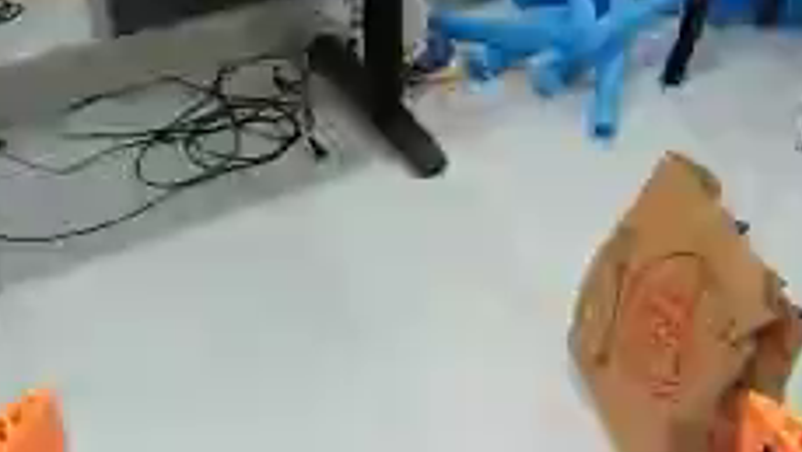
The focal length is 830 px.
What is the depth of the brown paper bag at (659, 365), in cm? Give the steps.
True size ≈ 34.7 cm
Edges: (610, 436), (748, 238)
Apparent size = √((748 − 610)² + (436 − 238)²) = 241 px
Depth = focal length × true size ÷ apparent size = 830 × 34.7 ÷ 241 = 119.5 cm
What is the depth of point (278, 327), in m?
1.366
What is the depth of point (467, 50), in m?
1.970
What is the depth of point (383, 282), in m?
1.452
